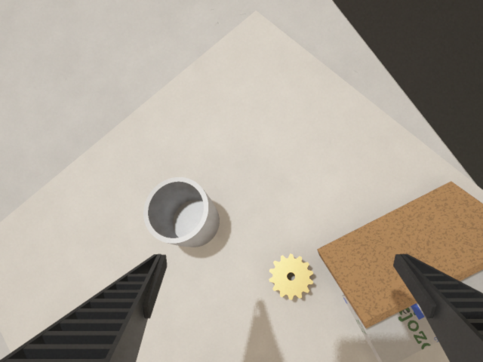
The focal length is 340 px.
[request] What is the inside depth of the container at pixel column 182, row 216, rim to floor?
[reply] 5.0 cm
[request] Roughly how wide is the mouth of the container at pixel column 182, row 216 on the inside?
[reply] 4.6 cm
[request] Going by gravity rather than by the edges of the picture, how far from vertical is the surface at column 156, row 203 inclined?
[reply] 2 degrees
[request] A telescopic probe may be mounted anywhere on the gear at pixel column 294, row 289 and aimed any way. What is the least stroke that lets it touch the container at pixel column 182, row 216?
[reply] 5.9 cm
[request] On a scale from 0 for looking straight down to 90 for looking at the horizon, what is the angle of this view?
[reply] 20 degrees
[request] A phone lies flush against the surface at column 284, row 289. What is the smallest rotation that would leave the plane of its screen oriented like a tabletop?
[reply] 0 degrees
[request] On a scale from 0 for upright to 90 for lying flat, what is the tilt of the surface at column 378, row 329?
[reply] 90 degrees
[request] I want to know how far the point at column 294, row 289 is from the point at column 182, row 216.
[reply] 12.2 cm
